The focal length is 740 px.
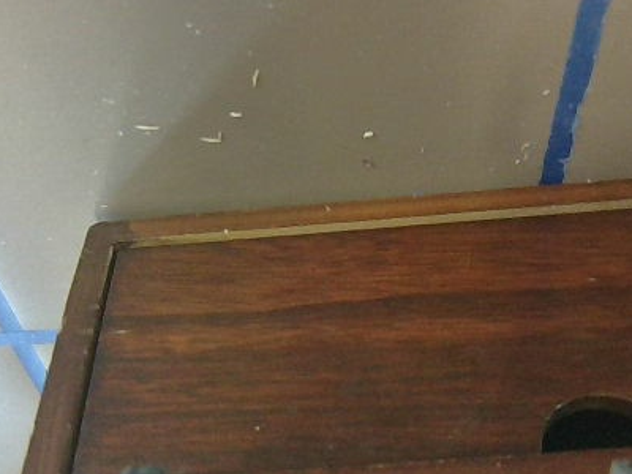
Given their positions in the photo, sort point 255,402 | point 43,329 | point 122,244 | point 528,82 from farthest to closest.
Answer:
point 43,329, point 122,244, point 528,82, point 255,402

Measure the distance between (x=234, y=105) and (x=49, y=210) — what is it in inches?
3.56

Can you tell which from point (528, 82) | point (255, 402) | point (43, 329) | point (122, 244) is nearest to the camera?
point (255, 402)

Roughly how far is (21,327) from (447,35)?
0.232 meters

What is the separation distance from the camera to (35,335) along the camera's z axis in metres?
0.348

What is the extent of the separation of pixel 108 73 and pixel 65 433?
0.118 meters

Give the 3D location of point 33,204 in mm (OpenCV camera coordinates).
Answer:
(-109, -12, 291)

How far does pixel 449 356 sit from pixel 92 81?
15.0 cm

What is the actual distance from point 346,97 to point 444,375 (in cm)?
10.0

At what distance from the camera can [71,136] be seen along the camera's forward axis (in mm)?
269

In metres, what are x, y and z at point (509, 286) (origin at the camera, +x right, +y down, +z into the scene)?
(0.067, 0.017, 0.256)

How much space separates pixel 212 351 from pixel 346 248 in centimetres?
6.4

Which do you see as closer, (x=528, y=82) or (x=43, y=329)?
(x=528, y=82)

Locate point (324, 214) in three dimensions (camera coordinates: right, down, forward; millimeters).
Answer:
(3, -9, 288)

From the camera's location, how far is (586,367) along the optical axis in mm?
229

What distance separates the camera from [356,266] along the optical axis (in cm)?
26.9

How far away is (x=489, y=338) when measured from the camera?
0.788 ft

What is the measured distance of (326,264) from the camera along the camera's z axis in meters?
0.270

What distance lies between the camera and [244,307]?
0.260 metres

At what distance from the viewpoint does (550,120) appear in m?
0.267

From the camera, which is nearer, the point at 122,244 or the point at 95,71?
the point at 95,71

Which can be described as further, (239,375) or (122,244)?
(122,244)

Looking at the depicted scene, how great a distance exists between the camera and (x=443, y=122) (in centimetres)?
26.7
